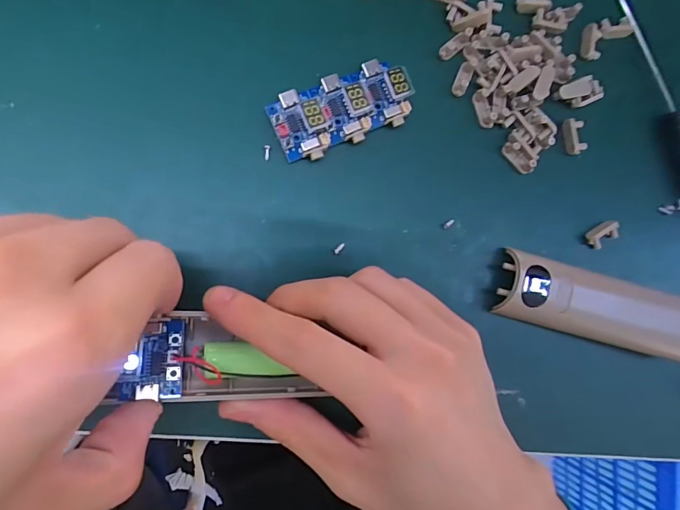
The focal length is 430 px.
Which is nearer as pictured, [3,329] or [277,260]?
[3,329]

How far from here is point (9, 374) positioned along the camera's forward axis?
0.082 metres

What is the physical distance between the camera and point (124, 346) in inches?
3.98

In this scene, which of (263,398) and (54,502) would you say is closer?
(54,502)

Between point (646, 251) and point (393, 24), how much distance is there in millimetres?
182

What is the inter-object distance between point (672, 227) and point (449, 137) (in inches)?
5.43

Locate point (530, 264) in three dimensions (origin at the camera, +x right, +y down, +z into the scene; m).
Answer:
(0.092, 0.004, 0.206)

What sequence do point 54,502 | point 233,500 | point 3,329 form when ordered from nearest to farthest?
point 3,329 < point 54,502 < point 233,500

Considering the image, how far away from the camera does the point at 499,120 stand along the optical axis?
21.8 cm

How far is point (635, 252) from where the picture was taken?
0.232m

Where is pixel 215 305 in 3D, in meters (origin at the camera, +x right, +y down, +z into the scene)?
(-0.048, 0.020, 0.164)

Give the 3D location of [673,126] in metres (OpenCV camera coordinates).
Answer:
(0.180, -0.069, 0.232)

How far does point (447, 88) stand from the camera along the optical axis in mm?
219

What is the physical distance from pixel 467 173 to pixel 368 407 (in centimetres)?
13.3

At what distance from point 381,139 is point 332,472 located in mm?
152

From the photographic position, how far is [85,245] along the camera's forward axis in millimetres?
113

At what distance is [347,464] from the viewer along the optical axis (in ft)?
0.552

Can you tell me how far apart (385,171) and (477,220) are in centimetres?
5.4

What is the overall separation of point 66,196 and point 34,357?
128mm

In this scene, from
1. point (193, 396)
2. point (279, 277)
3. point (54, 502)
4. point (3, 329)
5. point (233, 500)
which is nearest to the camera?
point (3, 329)

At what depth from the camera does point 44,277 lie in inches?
3.72

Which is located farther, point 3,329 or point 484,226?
point 484,226

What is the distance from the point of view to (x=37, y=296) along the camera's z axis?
90 millimetres
